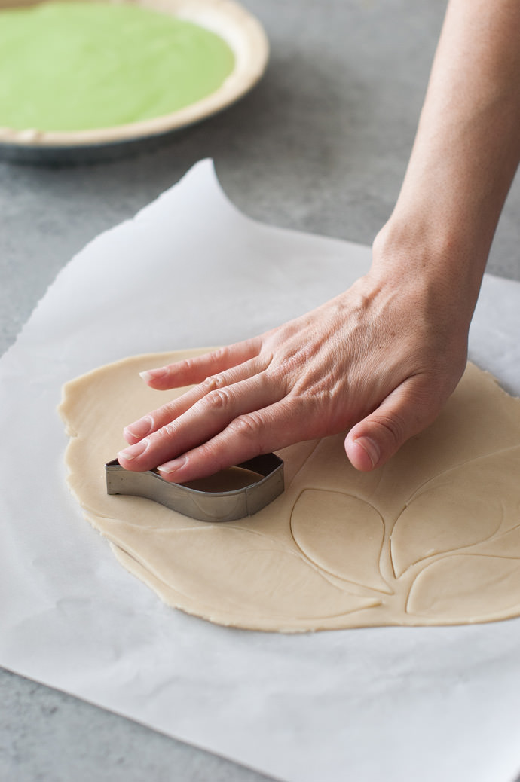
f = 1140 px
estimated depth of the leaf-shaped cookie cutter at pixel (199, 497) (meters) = 0.511
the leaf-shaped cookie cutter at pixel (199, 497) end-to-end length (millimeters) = 80
